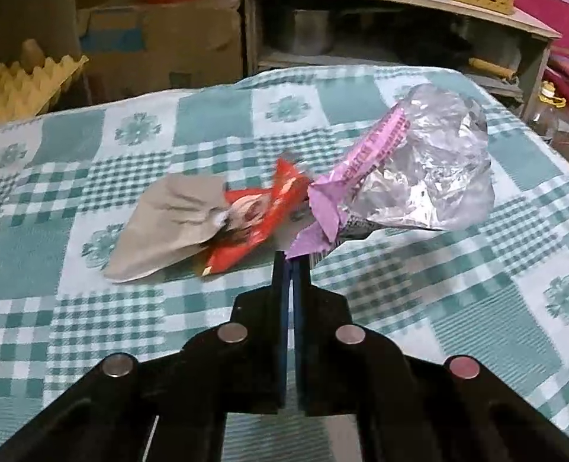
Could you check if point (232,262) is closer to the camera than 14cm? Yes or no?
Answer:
no
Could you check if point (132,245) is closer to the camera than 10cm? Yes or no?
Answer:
no
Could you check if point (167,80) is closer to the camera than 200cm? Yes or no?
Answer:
yes
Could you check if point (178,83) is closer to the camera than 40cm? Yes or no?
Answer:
no
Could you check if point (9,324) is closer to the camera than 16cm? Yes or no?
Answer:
no
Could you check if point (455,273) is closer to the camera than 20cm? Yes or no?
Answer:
no
